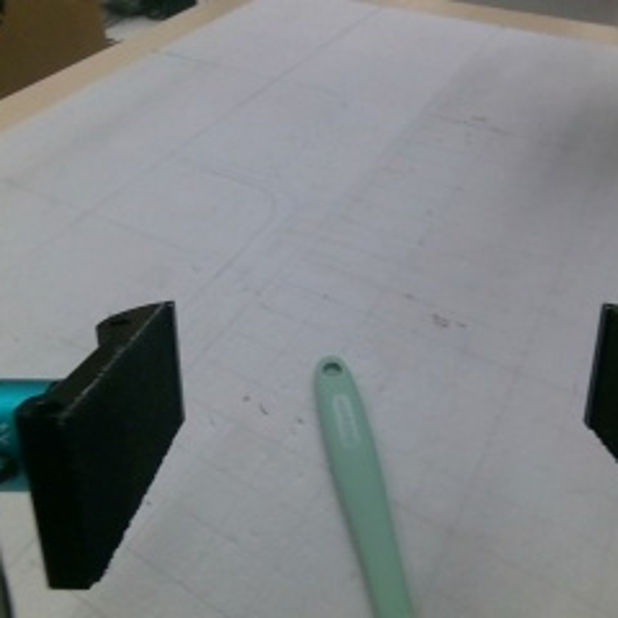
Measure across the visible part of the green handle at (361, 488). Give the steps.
Physical size ≈ 1.6 cm
Edges: (338, 494), (381, 484)
Size in the image = √((381 − 338)² + (494 − 484)²) = 44 px
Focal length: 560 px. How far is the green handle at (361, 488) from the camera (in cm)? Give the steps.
Distance from the camera = focal length × physical size / size in the image = 560 × 1.6 / 44 = 20.4 cm
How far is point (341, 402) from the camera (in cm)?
22.6
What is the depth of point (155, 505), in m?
0.201
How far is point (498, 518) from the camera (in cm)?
19.5
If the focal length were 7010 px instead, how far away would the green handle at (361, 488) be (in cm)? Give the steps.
Distance from the camera = focal length × physical size / size in the image = 7010 × 1.6 / 44 = 254.9 cm
